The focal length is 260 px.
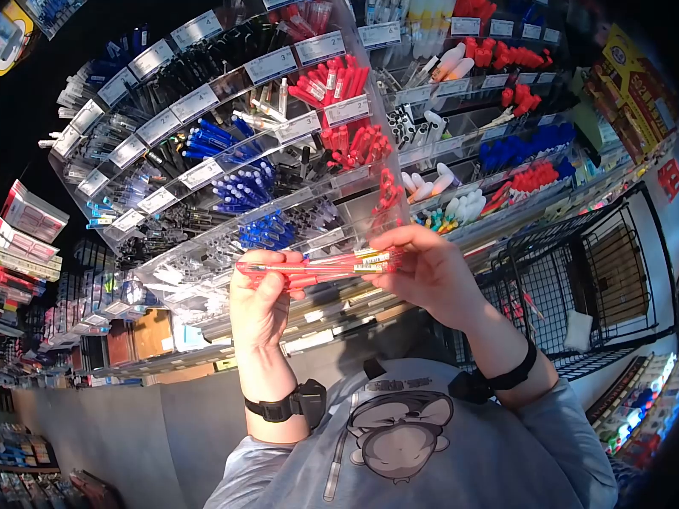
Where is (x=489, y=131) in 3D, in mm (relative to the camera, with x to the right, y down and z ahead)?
(286, -228, 393)

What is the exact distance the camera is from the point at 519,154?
15.85 inches

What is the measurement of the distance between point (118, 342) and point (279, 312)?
43.43 inches

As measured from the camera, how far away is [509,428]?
0.196 meters

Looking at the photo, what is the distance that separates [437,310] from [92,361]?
1.731 m

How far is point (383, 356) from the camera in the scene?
1.340 meters

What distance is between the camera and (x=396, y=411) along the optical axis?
314mm

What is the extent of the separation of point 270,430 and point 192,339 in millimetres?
678

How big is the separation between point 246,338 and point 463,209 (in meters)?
0.451

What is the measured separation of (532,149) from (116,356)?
63.85 inches

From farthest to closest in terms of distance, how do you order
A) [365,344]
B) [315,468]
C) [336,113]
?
[365,344]
[336,113]
[315,468]

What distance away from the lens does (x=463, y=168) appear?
0.519m

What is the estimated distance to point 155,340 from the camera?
33.37 inches

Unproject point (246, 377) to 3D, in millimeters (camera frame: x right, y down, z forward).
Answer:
(-112, 152, 283)

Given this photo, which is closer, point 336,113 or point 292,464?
point 292,464

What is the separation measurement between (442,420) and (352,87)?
0.448 m

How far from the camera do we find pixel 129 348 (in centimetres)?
80.6

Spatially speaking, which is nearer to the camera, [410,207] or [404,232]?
[404,232]

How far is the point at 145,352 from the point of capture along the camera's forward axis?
2.716 feet

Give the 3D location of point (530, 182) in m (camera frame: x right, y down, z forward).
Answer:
(0.452, -0.169, 0.474)

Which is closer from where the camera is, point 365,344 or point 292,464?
point 292,464

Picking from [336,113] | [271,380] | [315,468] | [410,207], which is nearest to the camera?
[315,468]

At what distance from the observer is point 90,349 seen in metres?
0.918
